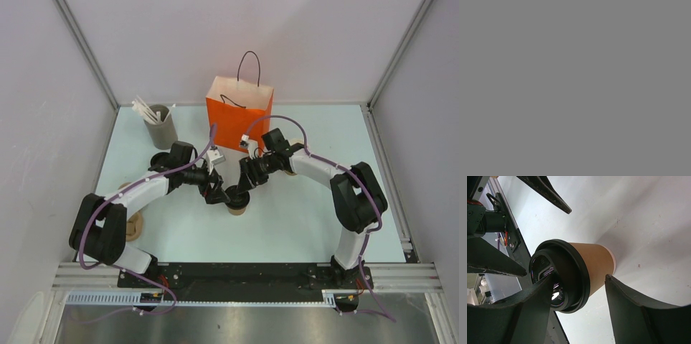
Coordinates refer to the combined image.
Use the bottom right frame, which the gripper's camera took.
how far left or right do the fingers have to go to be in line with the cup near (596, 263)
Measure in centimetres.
About 1.9 centimetres right.

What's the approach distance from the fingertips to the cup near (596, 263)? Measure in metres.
About 0.011 metres.

